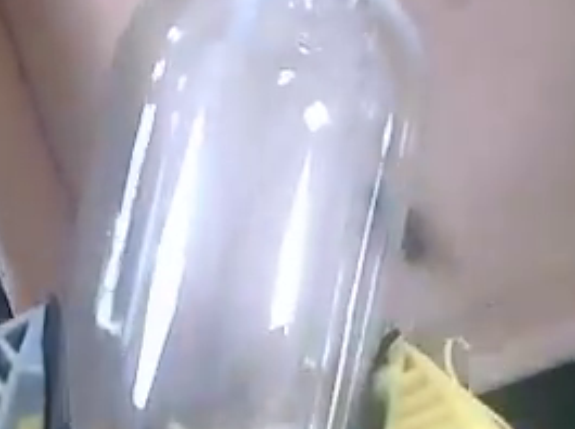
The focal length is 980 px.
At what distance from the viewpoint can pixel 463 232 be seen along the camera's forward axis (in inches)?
8.67

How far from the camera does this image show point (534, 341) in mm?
170

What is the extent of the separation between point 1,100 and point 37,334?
0.367 feet

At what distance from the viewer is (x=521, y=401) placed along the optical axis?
0.716 ft

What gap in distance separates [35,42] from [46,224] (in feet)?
0.16

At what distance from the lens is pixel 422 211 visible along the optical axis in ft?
0.73

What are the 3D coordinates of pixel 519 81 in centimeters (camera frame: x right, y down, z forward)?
(5.0, -2.9, 22.2)

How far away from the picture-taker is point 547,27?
0.730ft

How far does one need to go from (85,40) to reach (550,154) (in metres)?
0.11

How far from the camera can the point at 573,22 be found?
222 mm

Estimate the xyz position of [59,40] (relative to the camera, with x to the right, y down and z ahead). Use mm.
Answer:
(-55, -43, 235)

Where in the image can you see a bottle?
[246,193]

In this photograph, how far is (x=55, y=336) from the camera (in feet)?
0.40

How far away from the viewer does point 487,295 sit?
0.22 m

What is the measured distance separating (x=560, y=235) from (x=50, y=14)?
12.8 centimetres
